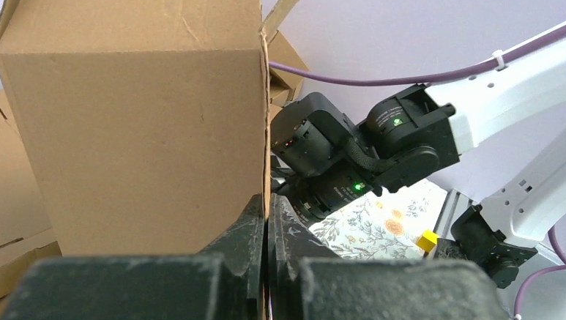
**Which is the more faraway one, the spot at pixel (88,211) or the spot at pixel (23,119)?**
spot at pixel (88,211)

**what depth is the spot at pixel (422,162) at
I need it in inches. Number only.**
10.9

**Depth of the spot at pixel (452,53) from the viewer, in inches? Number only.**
25.8

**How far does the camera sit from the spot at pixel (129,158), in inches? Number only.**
6.7

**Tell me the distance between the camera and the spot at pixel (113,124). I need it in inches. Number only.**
6.4

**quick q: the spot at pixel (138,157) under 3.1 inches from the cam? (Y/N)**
N.

